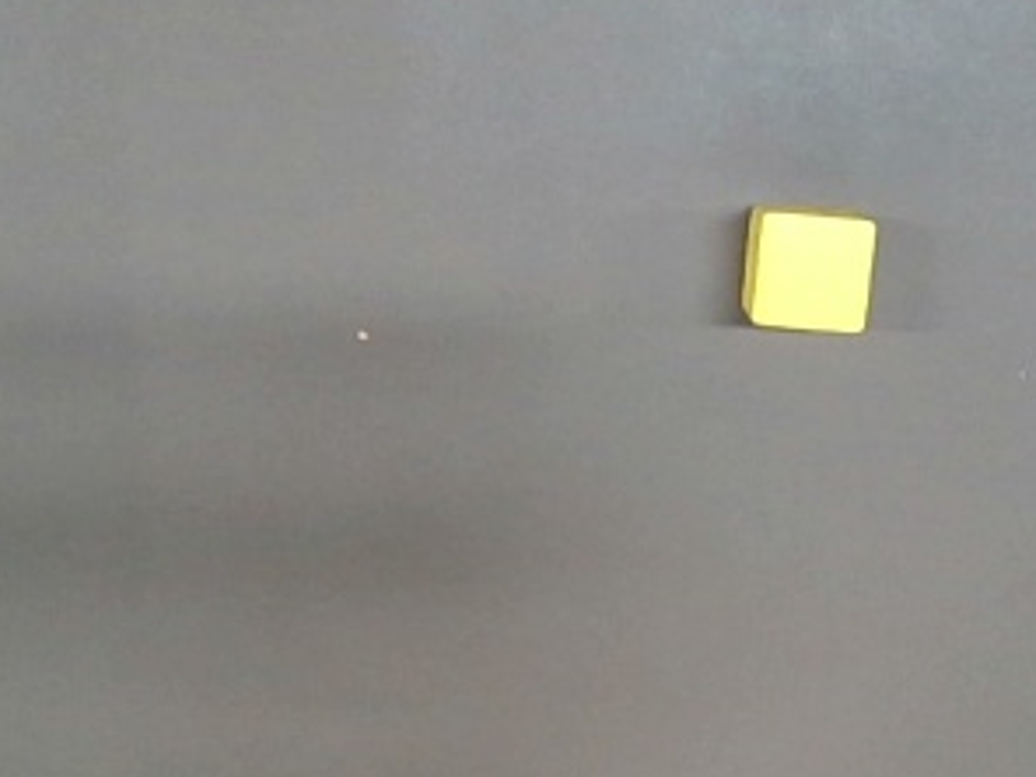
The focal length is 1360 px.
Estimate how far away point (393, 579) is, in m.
0.666
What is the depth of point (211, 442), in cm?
65.2
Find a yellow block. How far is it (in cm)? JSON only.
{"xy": [813, 260], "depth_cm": 59.1}
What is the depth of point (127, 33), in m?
0.614
